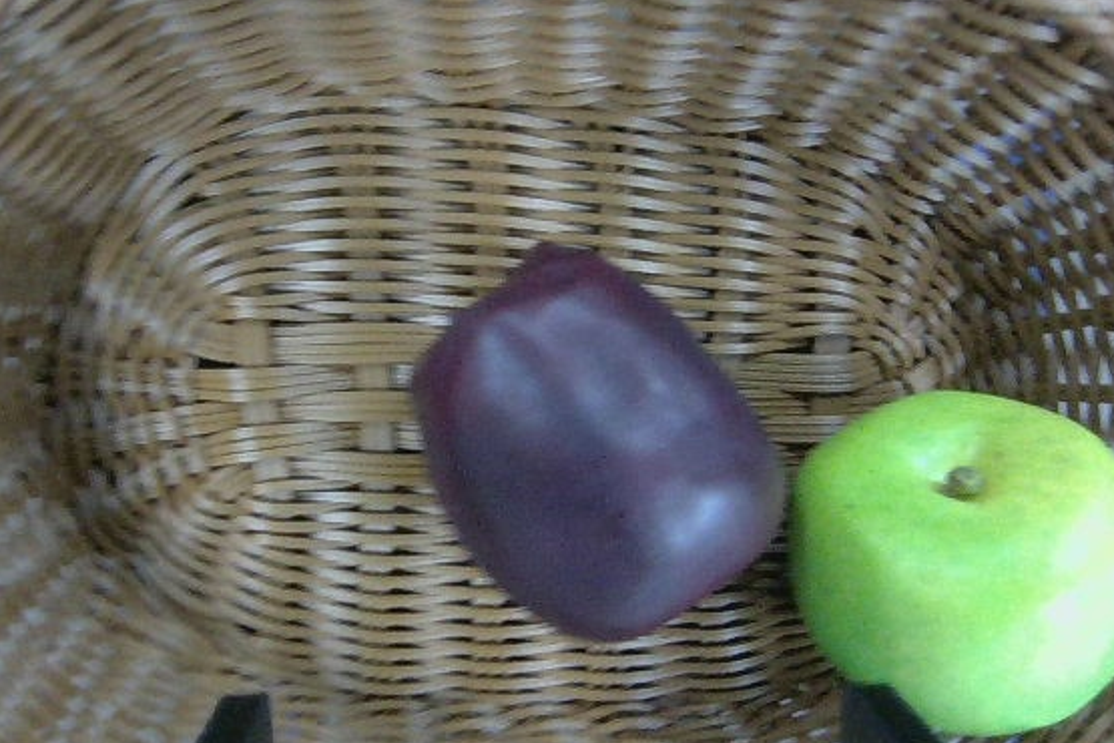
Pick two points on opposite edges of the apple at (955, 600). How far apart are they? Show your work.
Physical span ≈ 8.3 cm
Edges: (955, 392), (955, 733)
Apparent span = 733 − 392 = 341 px
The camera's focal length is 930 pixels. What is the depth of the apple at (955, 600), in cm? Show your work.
Distance from the camera = focal length × physical span ÷ apparent span = 930 × 8.3 ÷ 341 = 22.6 cm
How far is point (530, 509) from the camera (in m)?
0.199
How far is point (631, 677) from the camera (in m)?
0.274
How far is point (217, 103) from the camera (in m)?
0.235
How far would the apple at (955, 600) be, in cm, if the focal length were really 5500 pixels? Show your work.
Distance from the camera = focal length × physical span ÷ apparent span = 5500 × 8.3 ÷ 341 = 133.9 cm
